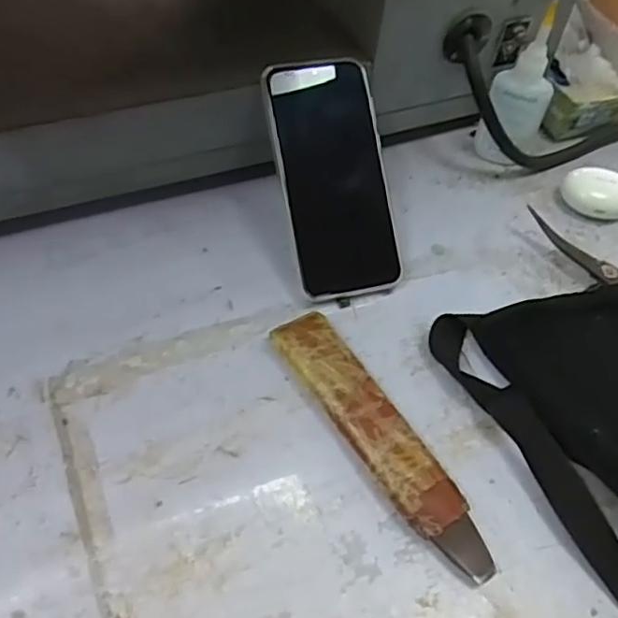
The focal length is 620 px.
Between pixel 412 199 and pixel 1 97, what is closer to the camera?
pixel 1 97

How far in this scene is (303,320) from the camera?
0.41 meters

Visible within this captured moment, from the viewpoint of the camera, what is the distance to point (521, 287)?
45.7 cm

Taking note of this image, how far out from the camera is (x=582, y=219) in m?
0.51

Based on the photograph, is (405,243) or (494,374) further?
(405,243)

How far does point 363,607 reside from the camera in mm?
322

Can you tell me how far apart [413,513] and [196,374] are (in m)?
0.16

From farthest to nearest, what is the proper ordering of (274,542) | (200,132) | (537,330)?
(200,132) → (537,330) → (274,542)

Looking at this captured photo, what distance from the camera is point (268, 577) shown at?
32.8 centimetres

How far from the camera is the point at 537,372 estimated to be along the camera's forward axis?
15.10 inches

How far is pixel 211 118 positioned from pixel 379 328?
18.5cm

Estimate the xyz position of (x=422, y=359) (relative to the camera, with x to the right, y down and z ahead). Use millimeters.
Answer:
(76, 34, 416)

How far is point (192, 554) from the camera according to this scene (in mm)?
332

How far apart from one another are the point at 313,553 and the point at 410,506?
0.193 feet

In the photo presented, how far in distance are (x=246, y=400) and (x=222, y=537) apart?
8.4cm

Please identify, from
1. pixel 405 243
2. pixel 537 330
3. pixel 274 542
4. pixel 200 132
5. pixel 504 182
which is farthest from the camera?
pixel 504 182

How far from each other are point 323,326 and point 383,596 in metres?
0.17

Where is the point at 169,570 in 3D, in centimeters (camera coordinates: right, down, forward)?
(-7.3, 13.7, 32.5)

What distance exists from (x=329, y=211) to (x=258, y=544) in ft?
0.73

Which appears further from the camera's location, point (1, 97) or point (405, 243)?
point (405, 243)

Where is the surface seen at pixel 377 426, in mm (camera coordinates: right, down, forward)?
(40, 69, 365)

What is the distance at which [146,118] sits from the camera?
0.41 m

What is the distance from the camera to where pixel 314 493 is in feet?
1.17
